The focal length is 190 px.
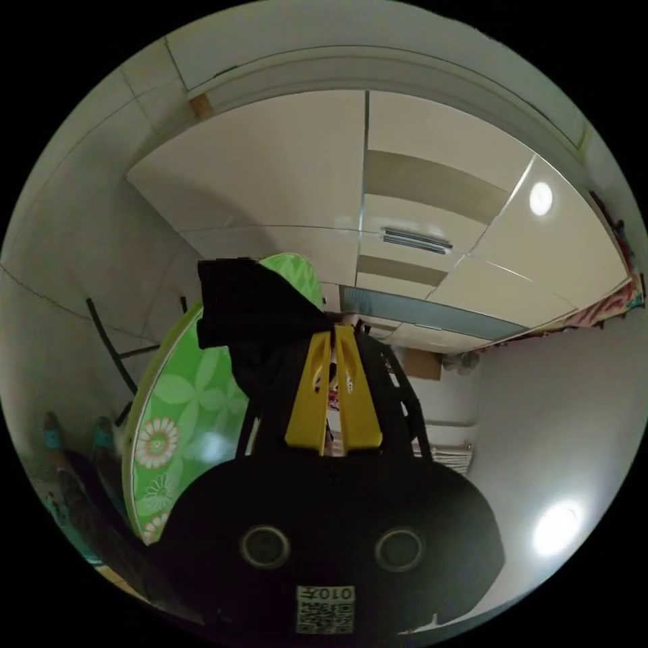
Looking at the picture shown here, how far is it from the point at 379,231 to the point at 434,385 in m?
3.158

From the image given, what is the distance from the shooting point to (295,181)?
585mm

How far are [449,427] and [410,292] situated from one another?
2917 millimetres

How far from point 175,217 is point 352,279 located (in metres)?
1.239

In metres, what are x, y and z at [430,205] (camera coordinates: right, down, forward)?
(0.392, -0.475, 0.557)

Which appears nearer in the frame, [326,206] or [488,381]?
[326,206]

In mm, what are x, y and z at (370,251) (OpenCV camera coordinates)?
(236, -425, 937)

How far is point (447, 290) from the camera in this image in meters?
1.095

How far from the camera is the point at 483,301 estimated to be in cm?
105.9

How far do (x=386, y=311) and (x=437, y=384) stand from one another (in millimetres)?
2259

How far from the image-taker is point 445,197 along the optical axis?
0.496 meters

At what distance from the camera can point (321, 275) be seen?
1.292 metres

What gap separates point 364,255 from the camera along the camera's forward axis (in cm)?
98.4

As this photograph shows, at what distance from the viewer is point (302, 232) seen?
89.2cm

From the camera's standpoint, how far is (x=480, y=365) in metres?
2.764

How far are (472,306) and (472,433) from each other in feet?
9.589

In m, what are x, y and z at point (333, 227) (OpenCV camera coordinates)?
(0.032, -0.494, 0.817)

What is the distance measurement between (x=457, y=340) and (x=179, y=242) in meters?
2.920

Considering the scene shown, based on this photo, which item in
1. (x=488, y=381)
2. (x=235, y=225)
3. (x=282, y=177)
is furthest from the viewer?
(x=488, y=381)

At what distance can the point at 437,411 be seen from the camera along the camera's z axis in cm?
288.0

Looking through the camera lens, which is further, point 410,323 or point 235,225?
point 410,323

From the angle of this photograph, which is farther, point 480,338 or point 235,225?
point 480,338

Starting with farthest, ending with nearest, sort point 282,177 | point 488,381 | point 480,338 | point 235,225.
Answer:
point 488,381 > point 480,338 > point 235,225 > point 282,177
